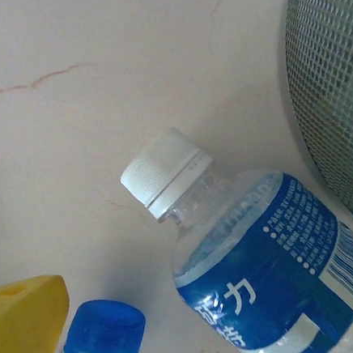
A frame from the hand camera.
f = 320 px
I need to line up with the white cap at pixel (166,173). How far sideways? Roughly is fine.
2 cm to the left
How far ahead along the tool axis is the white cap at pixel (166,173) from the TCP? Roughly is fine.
~3 cm
